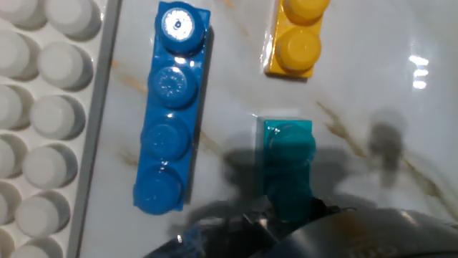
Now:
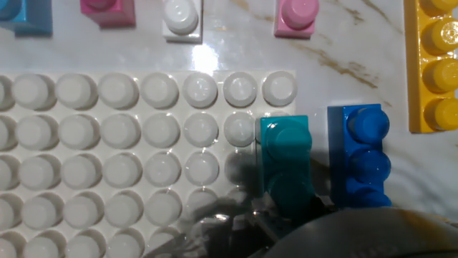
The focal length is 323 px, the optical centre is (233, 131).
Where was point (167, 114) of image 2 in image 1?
out of view
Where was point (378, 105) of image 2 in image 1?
[206, 13]
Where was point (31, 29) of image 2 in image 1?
out of view
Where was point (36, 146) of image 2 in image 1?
out of view
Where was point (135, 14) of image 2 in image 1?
out of view
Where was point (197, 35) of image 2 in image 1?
out of view
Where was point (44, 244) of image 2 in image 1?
out of view
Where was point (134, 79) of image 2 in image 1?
out of view
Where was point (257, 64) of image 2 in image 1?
out of view
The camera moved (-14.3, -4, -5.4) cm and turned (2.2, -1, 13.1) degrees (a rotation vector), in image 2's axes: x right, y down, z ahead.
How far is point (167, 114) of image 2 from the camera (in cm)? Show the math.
In image 1: out of view, so can't triangulate
Depth by eye ≈ 26.2 cm
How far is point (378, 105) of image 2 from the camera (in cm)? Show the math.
In image 1: (206, 13)
Lens distortion: small
Without the rotation = (206, 13) rotated by (-2.2, 1, -13.1) degrees = (188, 35)
Shift in x = 188 − 378 = -190 px
Pixels from centre = 188 − 233 = -45 px
Depth = (focal length × move right − pixels from centre × move ahead) / shift = (323 × (-14.3) − (-45) × (-5.4)) / (-190) = (-4618.9 − 243) / (-190) = -4861.9 / (-190) = 25.6 cm
